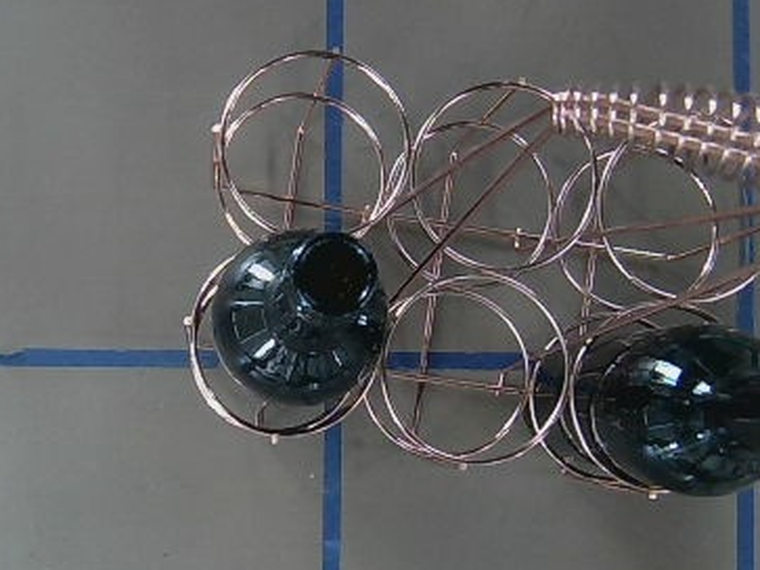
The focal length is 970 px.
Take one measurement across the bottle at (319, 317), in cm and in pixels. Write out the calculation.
Real span ≈ 6.9 cm
Edges: (212, 317), (386, 317)
Span in the image = 386 - 212 = 174 px
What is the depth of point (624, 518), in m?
0.548
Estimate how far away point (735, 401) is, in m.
0.353
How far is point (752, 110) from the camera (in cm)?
22.4
